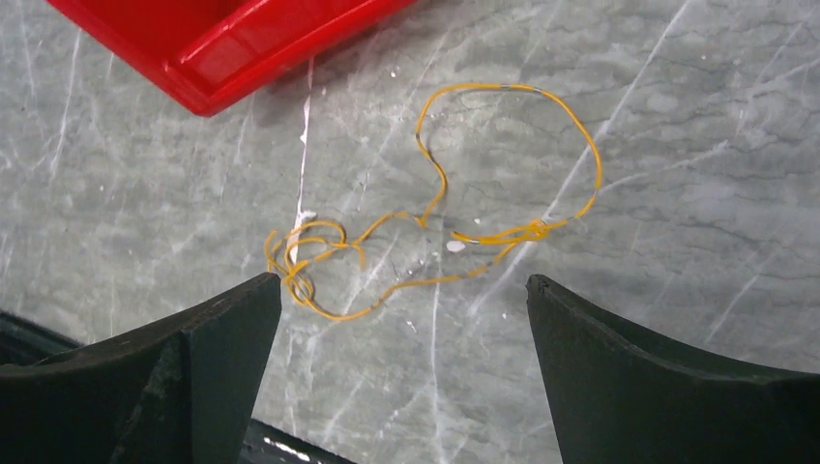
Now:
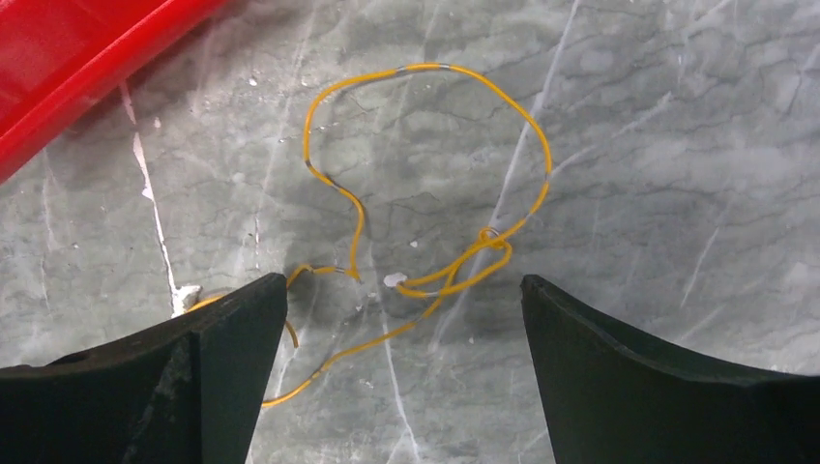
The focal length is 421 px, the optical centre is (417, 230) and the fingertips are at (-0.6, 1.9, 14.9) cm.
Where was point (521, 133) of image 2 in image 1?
[584, 150]
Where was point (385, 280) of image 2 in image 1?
[448, 244]
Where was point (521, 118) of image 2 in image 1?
[585, 138]
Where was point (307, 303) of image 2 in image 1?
[386, 246]
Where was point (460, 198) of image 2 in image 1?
[522, 192]
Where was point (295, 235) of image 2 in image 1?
[391, 191]
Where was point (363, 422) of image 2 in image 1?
[400, 360]
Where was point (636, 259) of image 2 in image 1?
[668, 284]
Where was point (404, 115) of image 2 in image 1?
[494, 118]
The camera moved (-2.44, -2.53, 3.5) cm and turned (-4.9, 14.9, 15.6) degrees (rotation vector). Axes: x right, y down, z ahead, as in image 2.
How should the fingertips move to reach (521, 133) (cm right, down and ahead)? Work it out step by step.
In image 1: (584, 150)
Lens distortion: small
Without the rotation = (584, 150) rotated by (4.9, -14.9, -15.6) degrees = (439, 92)
Shift in x = 439 − 521 = -82 px
Pixels from centre = 439 − 417 = 22 px
Depth = (focal length × move right − pixels from centre × move ahead) ÷ shift = (421 × (-2.44) − 22 × 3.5) ÷ (-82) = (-1027.24 − 77) ÷ (-82) = -1104.24 ÷ (-82) = 13.5 cm
Right of the camera = (x − centre x) × depth ÷ focal length = (521 − 417) × 13.5 ÷ 421 = 3.3 cm
Down from the camera = (y − centre y) × depth ÷ focal length = (133 − 230) × 13.5 ÷ 421 = -3.1 cm
From the fingertips = (right, down, depth) − fingertips = (3.3, -3.1, 13.5) − (-0.6, 1.9, 14.9) = (3.9, -5.0, -1.4) cm
If I closed now, would that point be between the fingertips? no
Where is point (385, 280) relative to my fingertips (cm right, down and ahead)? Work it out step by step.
In image 1: (448, 244)
Lens distortion: small
Without the rotation = (448, 244) rotated by (4.9, -14.9, -15.6) degrees = (337, 214)
Shift in y = 214 − 280 = -66 px
Pixels from centre = 214 − 230 = -16 px
Depth = (focal length × move down − pixels from centre × move ahead) ÷ shift = (421 × (-2.53) − (-16) × 3.5) ÷ (-66) = (-1065.13 − (-56)) ÷ (-66) = -1009.13 ÷ (-66) = 15.3 cm
Right of the camera = (x − centre x) × depth ÷ focal length = (385 − 417) × 15.3 ÷ 421 = -1.2 cm
Down from the camera = (y − centre y) × depth ÷ focal length = (280 − 230) × 15.3 ÷ 421 = 1.8 cm
From the fingertips = (right, down, depth) − fingertips = (-1.2, 1.8, 15.3) − (-0.6, 1.9, 14.9) = (-0.6, -0.1, 0.4) cm
If I closed now, would that point be between the fingertips? yes
